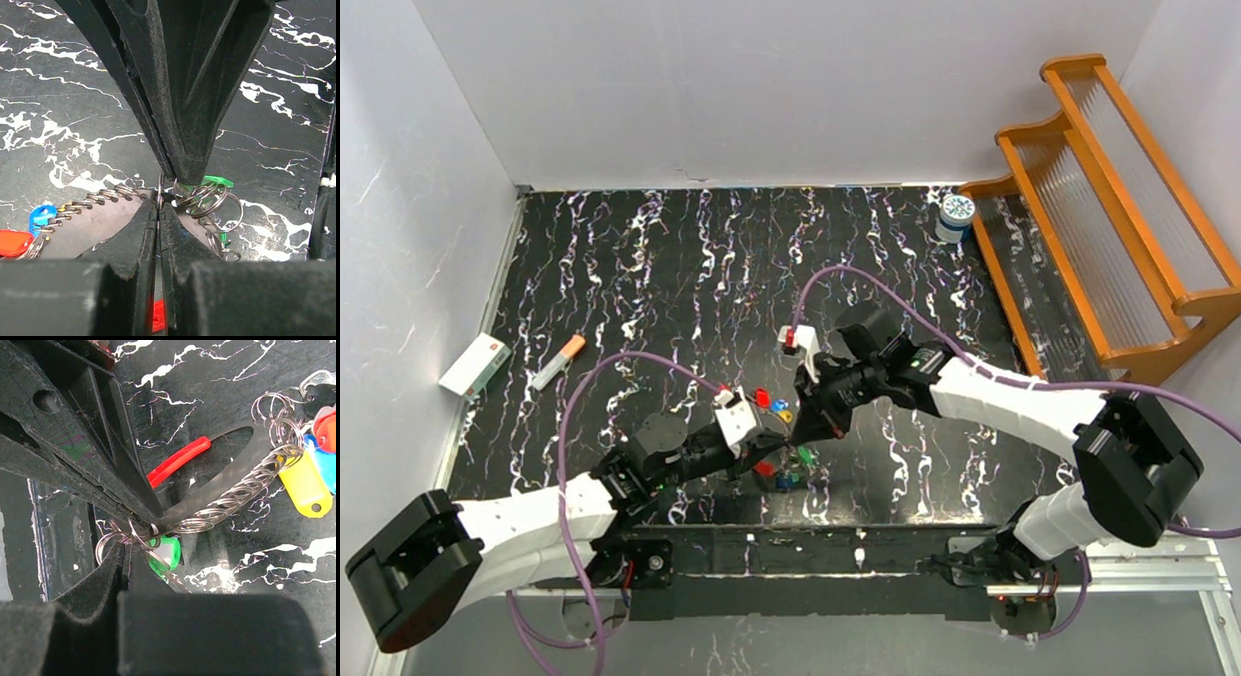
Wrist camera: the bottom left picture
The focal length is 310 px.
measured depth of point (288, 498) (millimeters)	219
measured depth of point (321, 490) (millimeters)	201
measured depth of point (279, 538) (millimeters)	220
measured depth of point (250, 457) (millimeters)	171
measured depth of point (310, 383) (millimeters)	215
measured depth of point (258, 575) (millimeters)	225
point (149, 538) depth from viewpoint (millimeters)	156
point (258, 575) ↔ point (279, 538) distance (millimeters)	30
